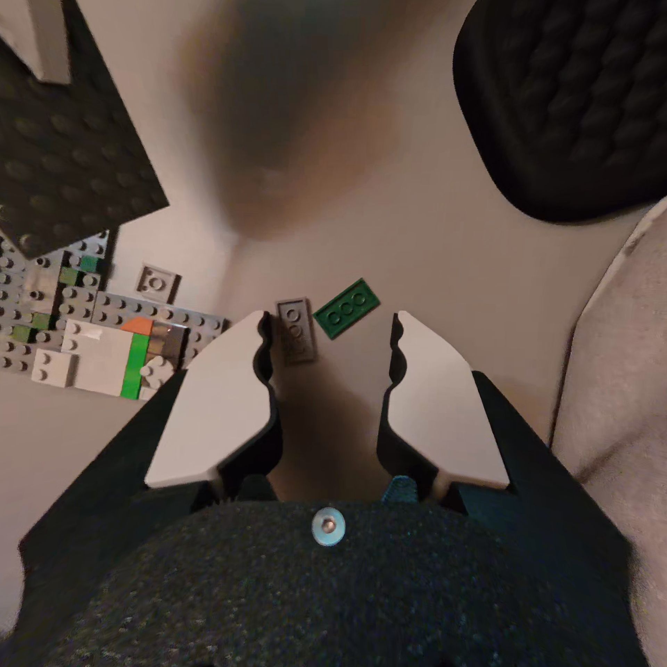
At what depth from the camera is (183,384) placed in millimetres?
83

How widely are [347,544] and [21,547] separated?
0.648ft

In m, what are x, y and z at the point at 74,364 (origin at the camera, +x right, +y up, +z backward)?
(-0.126, -0.015, -0.136)

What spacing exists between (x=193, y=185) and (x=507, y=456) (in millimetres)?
171

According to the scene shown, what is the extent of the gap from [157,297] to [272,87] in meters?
0.122

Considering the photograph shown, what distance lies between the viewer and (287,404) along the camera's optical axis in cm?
14.7

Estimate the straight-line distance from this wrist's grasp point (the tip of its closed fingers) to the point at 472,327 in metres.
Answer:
0.075

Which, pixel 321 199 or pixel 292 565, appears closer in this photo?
pixel 292 565

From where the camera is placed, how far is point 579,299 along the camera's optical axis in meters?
0.149

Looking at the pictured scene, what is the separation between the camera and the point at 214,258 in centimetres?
14.4

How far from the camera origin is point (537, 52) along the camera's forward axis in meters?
0.128

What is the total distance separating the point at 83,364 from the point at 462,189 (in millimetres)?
211

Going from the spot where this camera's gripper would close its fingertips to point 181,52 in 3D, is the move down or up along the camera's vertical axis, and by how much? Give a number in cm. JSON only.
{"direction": "up", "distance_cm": 13.2}

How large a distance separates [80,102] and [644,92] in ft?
0.735

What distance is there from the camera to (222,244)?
144 mm

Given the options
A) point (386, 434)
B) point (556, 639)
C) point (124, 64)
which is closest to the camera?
point (556, 639)

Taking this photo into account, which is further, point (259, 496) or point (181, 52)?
point (181, 52)

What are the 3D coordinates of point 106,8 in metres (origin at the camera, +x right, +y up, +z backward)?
(-0.113, 0.162, -0.139)

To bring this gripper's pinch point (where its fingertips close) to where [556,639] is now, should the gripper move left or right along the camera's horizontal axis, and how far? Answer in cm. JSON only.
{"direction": "right", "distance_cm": 3.1}

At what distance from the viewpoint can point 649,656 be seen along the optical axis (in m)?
0.102

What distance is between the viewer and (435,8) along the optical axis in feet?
0.472

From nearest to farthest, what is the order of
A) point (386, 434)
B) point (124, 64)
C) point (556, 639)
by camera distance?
1. point (556, 639)
2. point (386, 434)
3. point (124, 64)

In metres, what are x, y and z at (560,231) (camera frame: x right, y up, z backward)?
(0.120, 0.054, -0.148)

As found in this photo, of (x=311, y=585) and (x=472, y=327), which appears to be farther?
(x=472, y=327)

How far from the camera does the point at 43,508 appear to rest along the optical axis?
14.3 cm

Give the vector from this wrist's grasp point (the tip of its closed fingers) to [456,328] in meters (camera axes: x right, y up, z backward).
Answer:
(0.066, -0.007, -0.004)

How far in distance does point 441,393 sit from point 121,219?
0.393ft
